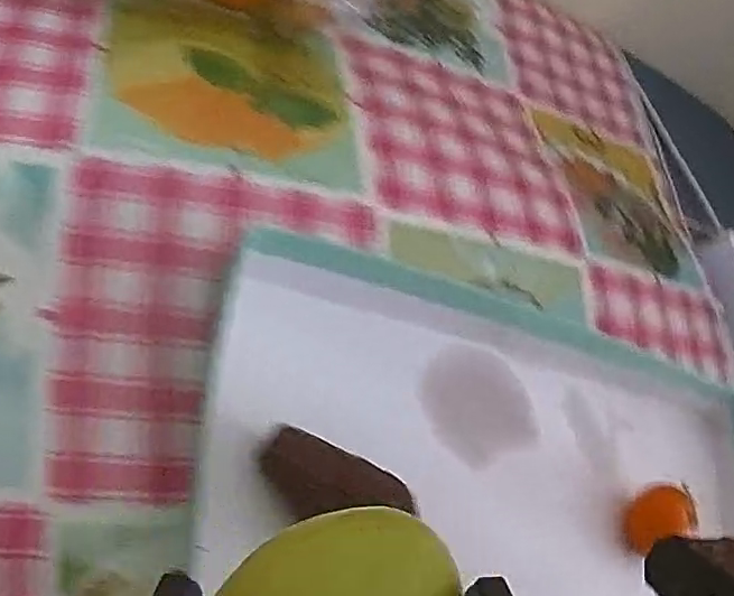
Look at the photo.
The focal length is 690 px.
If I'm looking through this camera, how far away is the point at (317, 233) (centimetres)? 26.4 centimetres
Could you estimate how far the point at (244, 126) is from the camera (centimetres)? 27.2 centimetres
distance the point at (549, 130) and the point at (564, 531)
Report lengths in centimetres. 24.0 centimetres
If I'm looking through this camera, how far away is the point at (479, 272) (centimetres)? 29.9 centimetres
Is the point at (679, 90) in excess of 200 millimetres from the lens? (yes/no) yes
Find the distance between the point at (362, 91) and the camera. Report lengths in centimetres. 32.0 centimetres
